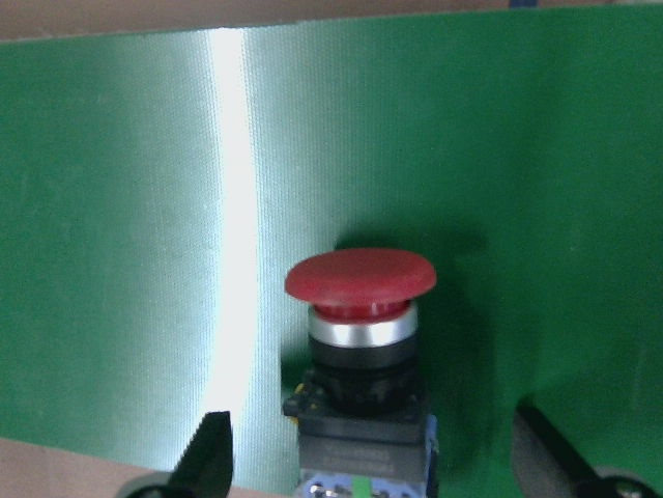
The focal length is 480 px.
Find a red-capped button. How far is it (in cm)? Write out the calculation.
Location: (363, 284)
Endpoints: (285, 284), (434, 284)
Size in pixels = 434 − 285 = 149 px
Physical size ≈ 3.9 cm
Distance = focal length × physical size ÷ size in pixels = 480 × 3.9 ÷ 149 = 12.6 cm
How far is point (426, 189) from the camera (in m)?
0.140
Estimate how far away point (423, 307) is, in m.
0.145
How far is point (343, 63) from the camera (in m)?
0.136
